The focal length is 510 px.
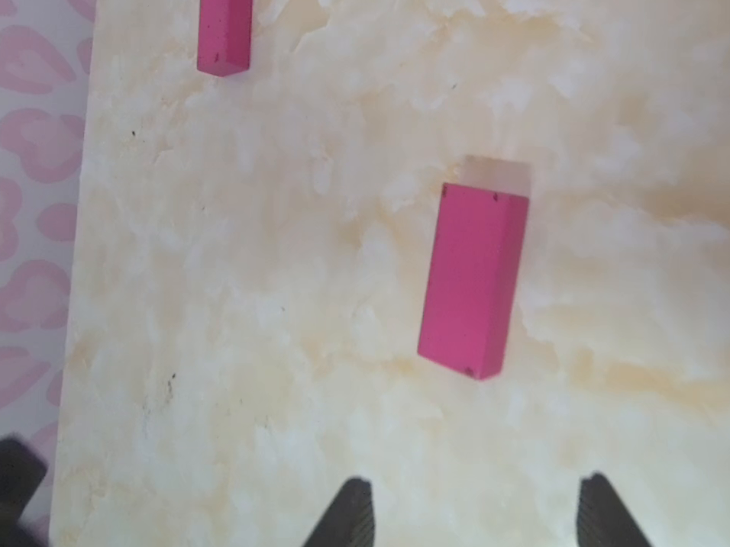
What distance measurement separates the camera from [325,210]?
0.25 m

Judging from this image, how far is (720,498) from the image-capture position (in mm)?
134

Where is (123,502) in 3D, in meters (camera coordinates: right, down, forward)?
(-0.154, 0.139, 0.400)

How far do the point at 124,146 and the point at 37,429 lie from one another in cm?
29.3

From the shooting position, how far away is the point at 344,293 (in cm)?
24.1

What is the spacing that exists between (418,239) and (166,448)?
0.23m

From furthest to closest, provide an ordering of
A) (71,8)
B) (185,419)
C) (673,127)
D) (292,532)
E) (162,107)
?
(71,8) > (162,107) > (185,419) > (292,532) > (673,127)

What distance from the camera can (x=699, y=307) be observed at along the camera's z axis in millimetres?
134

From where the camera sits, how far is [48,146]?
51.4cm

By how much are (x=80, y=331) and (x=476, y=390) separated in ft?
1.19

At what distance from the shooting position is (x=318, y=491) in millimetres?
256

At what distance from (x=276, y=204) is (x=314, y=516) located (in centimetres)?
14.0

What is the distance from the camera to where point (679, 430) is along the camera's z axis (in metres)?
0.14

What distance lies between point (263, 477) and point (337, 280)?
10.8 cm

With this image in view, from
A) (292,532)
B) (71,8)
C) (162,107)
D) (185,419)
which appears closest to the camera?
(292,532)

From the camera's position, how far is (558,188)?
164 mm

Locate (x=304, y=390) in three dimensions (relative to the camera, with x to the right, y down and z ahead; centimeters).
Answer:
(-2.6, 5.0, 26.3)

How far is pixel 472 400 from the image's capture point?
0.19 meters

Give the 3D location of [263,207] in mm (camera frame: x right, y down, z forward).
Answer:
(-51, -34, 284)

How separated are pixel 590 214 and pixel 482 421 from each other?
0.08 metres

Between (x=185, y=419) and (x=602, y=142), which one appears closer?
(x=602, y=142)

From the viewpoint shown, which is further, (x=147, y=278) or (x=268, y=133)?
(x=147, y=278)
